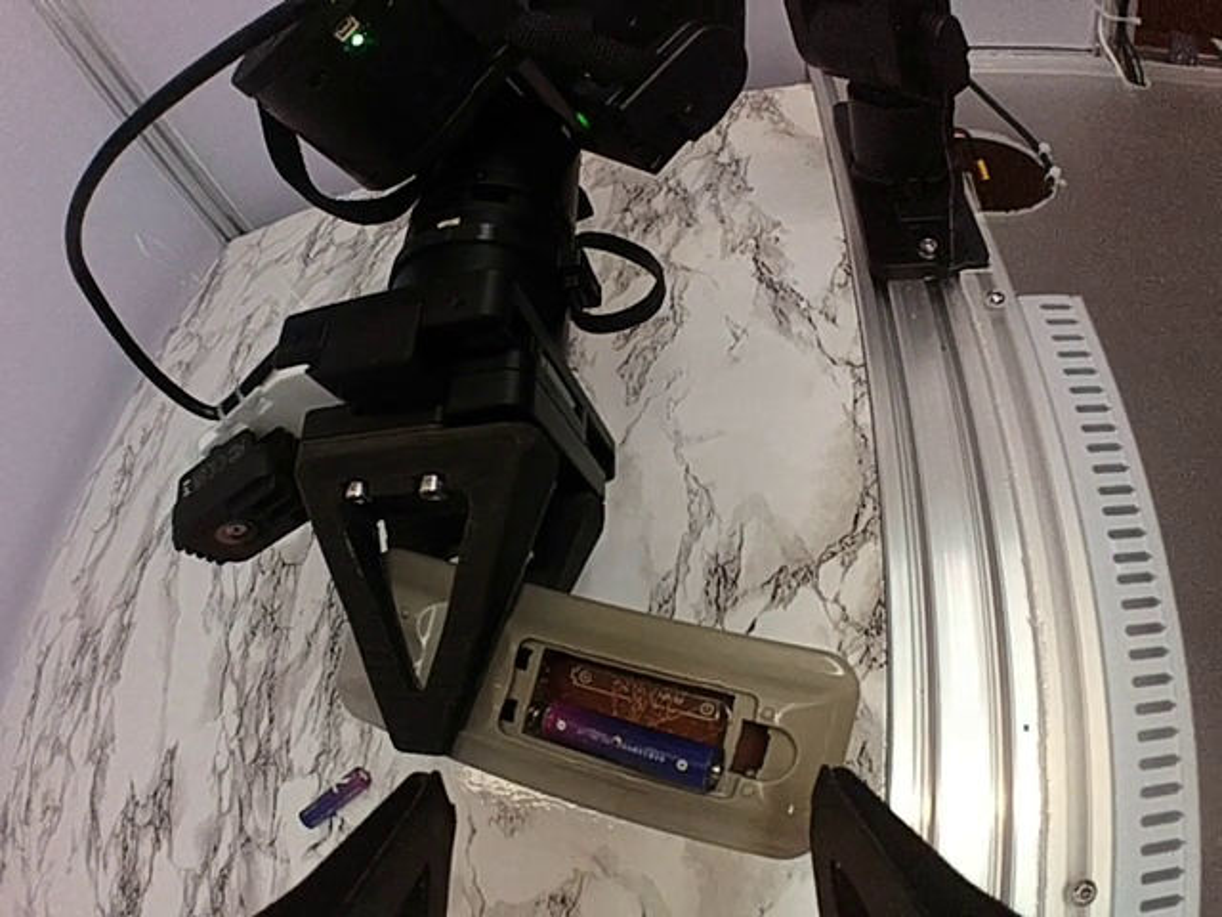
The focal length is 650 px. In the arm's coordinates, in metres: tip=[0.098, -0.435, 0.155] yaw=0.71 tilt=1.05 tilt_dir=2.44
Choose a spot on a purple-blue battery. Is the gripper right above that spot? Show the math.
Purple-blue battery: pixel (673, 759)
Going straight down, the gripper lands at: (682, 820)
Error right in the picture ≈ 0.000 m
Error up in the picture ≈ 0.013 m
Picture right, in the arm's axes = (cos(yaw), sin(yaw)) = (cos(0.71), sin(0.71)) = (0.758, 0.652)
Picture up, in the arm's axes = (-sin(yaw), cos(yaw)) = (-0.652, 0.758)
Move = error right * picture right + error up * picture up = 0.000 * (0.758, 0.652) + 0.013 * (-0.652, 0.758) = (-0.008, 0.010) m
New position = tip + move = (0.098, -0.435) + (-0.008, 0.010) = (0.090, -0.425) m
Length of the move = sqrt((-0.008)^2 + 0.010^2) = 0.013 m
Lined up (within 0.02 m)? 0.013 < 0.02, so yes
